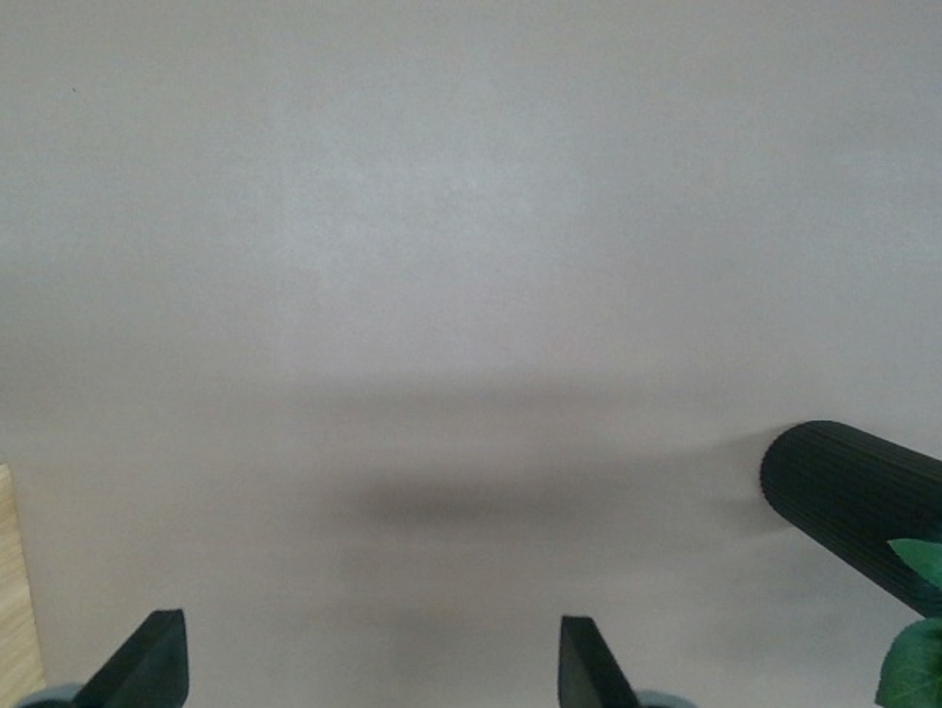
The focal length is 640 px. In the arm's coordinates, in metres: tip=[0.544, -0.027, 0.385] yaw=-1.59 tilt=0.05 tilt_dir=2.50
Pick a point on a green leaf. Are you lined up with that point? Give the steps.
Green leaf: pixel (916, 656)
Going straight down, the gripper lands at: (417, 395)
Gap right in the picture ≈ 0.270 m
Gap up in the picture ≈ -0.106 m
Picture right, in the arm's axes = (cos(yaw), sin(yaw)) = (cos(-1.59), sin(-1.59)) = (-0.019, -1.000)
Picture up, in the arm's axes = (-sin(yaw), cos(yaw)) = (1.000, -0.019)
Move = gap right × picture right + gap up × picture up = 0.270 × (-0.019, -1.000) + (-0.106) × (1.000, -0.019) = (-0.111, -0.268) m
New position = tip + move = (0.544, -0.027) + (-0.111, -0.268) = (0.433, -0.295) m
Length of the move = √((-0.111)² + (-0.268)²) = 0.290 m
Lined up (within 0.02 m)? 0.290 ≥ 0.02, so no
